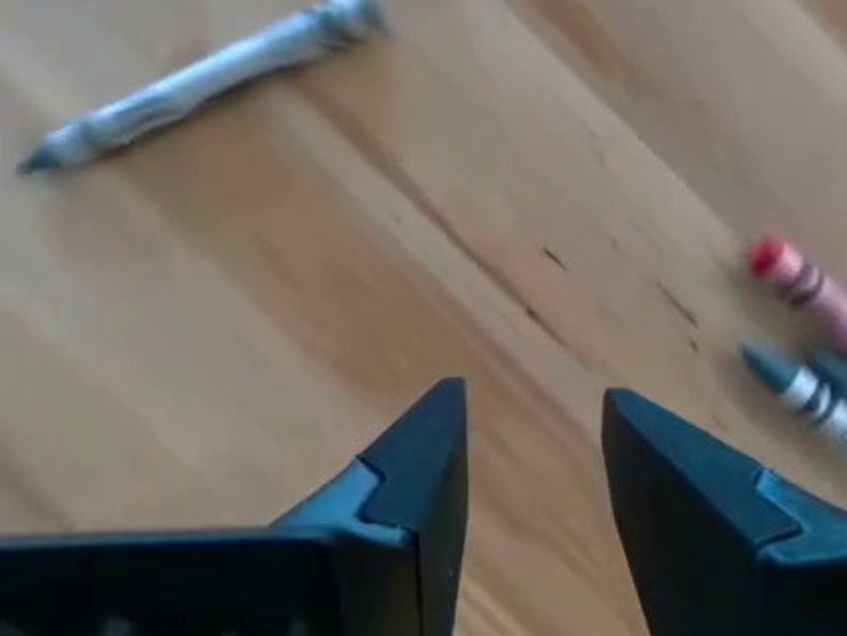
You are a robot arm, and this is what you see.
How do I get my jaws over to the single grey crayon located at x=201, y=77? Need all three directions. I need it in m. left by 0.075, up by 0.052, forward by 0.056
